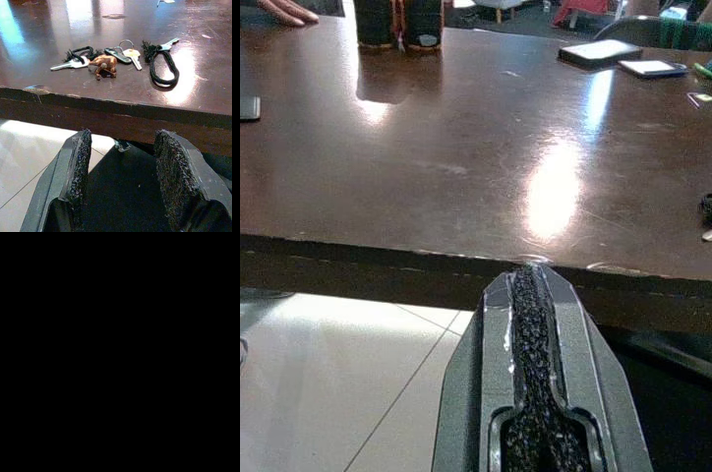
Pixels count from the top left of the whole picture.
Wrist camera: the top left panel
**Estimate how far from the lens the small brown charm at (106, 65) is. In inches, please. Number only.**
8.8

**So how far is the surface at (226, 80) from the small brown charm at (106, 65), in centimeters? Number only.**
12.8

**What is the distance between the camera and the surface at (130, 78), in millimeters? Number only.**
218

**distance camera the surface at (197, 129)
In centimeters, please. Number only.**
19.0

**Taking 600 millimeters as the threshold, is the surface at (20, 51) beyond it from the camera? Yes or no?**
No

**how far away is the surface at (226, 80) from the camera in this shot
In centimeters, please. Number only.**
21.1

